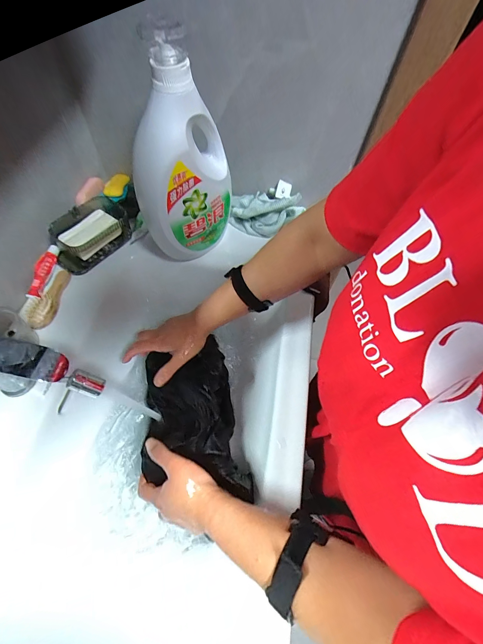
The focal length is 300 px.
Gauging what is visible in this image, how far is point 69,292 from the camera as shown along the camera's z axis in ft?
1.71

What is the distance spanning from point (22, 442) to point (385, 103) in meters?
0.78

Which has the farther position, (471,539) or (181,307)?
(181,307)

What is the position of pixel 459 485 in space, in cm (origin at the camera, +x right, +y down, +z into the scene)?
(10.5, 7.9, 14.2)

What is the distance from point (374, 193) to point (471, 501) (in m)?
0.23

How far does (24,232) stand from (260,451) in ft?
1.88

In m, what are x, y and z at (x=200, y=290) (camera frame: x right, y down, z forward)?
(-0.090, -0.068, 0.644)

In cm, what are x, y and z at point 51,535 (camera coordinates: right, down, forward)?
(-28.5, 31.9, 44.3)

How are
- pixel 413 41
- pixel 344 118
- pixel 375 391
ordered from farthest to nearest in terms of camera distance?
1. pixel 344 118
2. pixel 413 41
3. pixel 375 391

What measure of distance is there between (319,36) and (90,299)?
55.9cm

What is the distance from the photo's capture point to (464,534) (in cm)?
14.0

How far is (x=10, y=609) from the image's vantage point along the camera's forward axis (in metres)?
0.39

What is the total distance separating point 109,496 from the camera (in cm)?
48.8

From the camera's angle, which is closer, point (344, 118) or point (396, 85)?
point (396, 85)

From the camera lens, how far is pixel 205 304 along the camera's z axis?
1.548 feet

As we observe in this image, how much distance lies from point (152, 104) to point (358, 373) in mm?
408

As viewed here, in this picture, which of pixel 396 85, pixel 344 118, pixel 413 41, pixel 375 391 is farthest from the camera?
pixel 344 118

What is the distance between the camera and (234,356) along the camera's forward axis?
1.973 ft

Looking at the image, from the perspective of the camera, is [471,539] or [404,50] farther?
[404,50]

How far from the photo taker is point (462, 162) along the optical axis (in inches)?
6.97

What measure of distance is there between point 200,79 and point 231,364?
47.3cm

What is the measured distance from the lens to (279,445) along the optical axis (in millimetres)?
430

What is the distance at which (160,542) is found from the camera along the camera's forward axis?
0.45 meters
